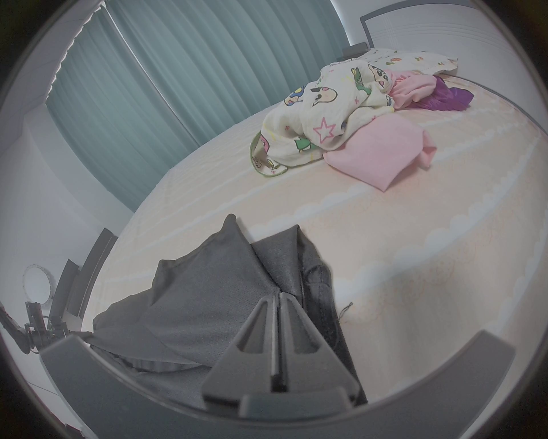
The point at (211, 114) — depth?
~43.7 inches
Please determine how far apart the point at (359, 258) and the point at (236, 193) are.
~7.4 inches
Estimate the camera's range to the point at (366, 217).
~4.3 inches
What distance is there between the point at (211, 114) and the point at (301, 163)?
~55.4 inches
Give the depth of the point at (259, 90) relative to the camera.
~40.0 inches
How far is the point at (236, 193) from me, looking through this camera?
~8.8 inches
